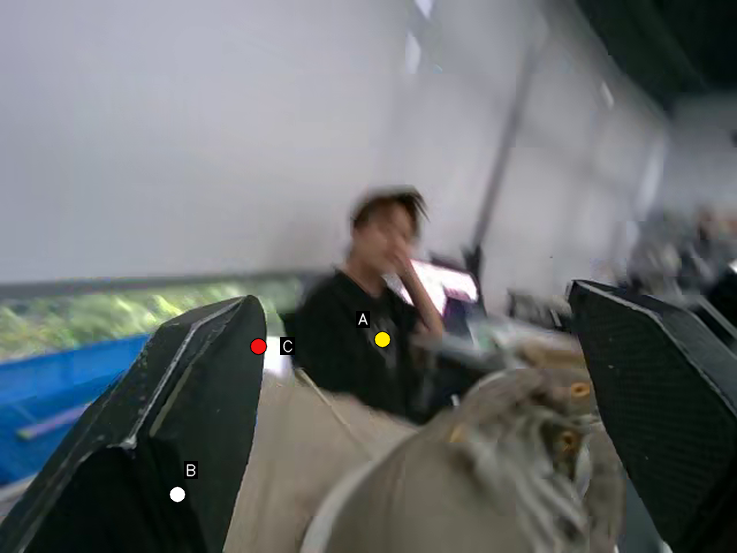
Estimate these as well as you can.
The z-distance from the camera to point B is 0.062 m.
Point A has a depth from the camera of 1.062 m.
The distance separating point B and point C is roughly 0.040 m.
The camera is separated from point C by 0.099 m.
